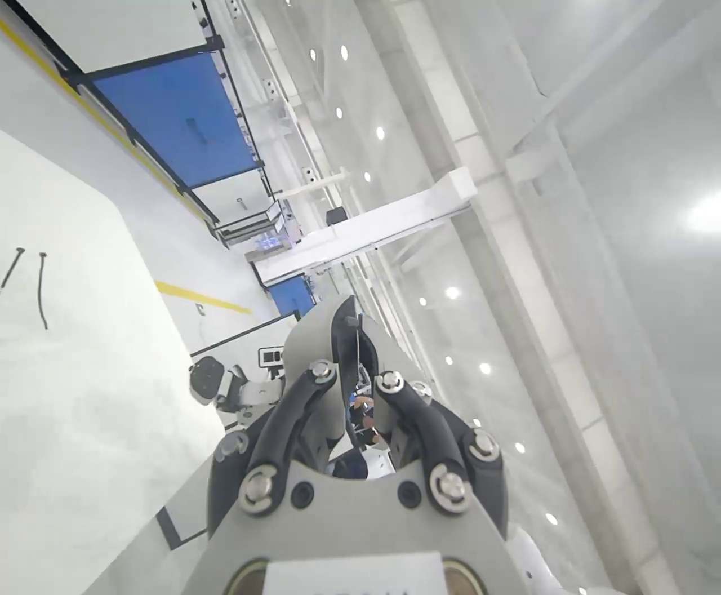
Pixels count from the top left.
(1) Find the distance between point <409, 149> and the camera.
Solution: 3.767m
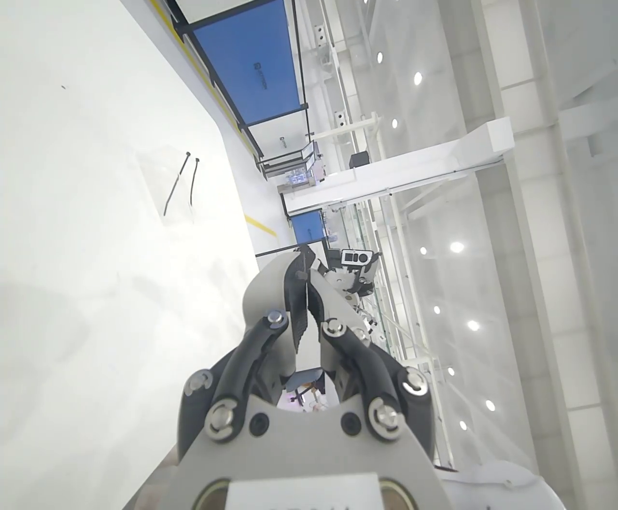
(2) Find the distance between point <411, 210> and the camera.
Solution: 4.351m
